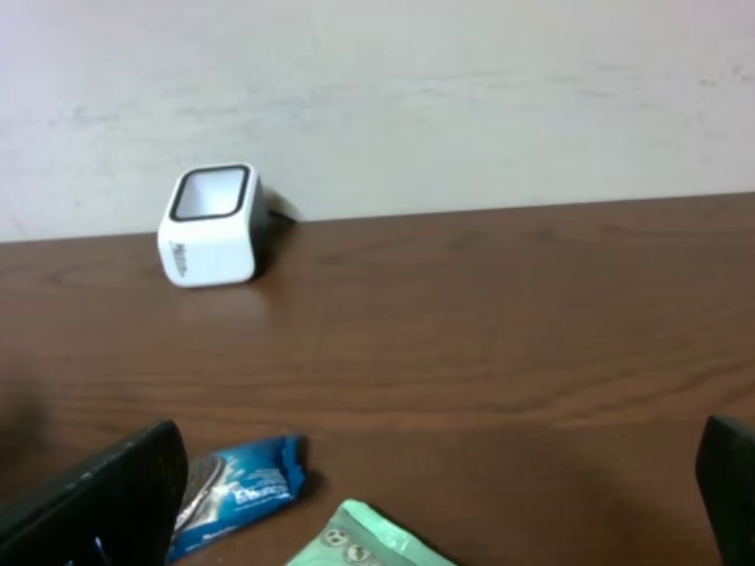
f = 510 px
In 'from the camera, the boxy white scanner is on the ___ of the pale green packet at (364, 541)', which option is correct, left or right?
left
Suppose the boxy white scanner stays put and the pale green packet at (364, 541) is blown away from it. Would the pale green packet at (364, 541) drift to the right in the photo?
yes
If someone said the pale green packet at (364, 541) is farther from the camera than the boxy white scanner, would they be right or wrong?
wrong
